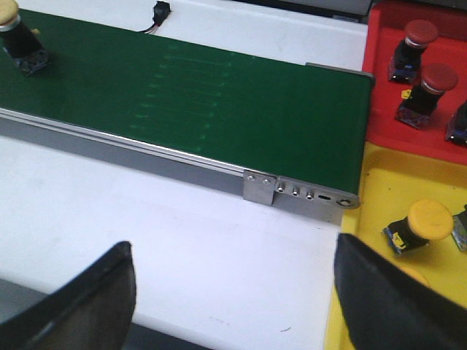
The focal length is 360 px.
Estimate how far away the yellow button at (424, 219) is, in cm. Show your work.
Real size ≈ 3.7 cm
Edges: (408, 219), (452, 219)
Size in the image = 452 − 408 = 44 px
Depth = focal length × real size / size in the image = 360 × 3.7 / 44 = 30.3 cm
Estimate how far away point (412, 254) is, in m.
0.377
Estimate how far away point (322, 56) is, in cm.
51.7
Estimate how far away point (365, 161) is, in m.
0.414
